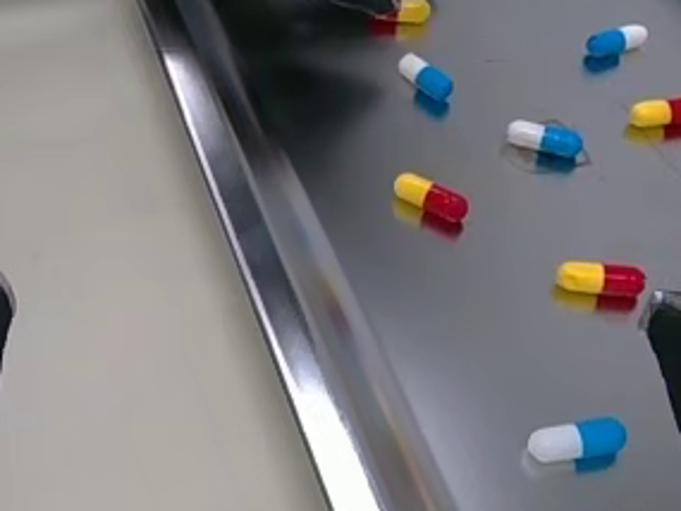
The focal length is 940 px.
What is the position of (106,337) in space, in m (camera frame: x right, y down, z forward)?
(-0.056, 0.020, 0.219)

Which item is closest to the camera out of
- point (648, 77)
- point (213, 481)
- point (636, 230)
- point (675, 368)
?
point (675, 368)

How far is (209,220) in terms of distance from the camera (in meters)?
0.244

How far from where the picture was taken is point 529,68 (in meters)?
0.288

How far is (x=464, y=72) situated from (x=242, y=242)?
4.38 inches

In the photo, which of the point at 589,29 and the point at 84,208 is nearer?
the point at 84,208

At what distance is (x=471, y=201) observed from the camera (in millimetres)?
250

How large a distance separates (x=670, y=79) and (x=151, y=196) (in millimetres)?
158

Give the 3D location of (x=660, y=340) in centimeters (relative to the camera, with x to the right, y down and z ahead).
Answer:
(3.5, 0.9, 10.5)

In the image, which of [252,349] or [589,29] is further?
[589,29]

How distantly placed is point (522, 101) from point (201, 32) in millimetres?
101

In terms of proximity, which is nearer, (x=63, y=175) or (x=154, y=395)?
(x=154, y=395)

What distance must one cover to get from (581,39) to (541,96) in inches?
1.29

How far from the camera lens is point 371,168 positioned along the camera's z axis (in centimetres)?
25.7

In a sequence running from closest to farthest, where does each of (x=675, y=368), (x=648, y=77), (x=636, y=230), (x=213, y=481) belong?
(x=675, y=368) < (x=213, y=481) < (x=636, y=230) < (x=648, y=77)

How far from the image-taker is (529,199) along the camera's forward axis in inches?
9.91

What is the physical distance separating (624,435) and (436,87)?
118 millimetres

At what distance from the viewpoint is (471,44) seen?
29.5 cm

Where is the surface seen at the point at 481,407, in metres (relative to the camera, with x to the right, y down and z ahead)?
(0.031, 0.033, 0.209)

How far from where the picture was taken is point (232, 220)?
0.691ft

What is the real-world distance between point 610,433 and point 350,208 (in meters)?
0.087

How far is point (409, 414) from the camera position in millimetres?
207

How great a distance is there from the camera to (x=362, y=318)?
0.224 m
